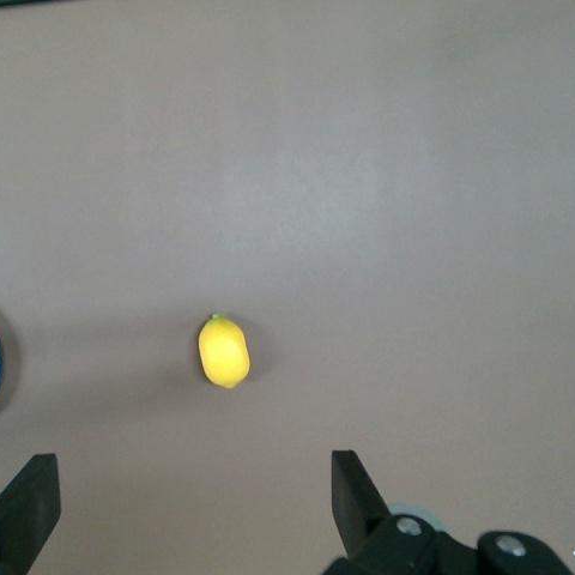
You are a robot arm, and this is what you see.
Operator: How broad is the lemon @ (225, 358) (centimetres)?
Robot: Around 5.6 cm.
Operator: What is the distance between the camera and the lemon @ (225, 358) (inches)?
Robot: Around 21.6 in.
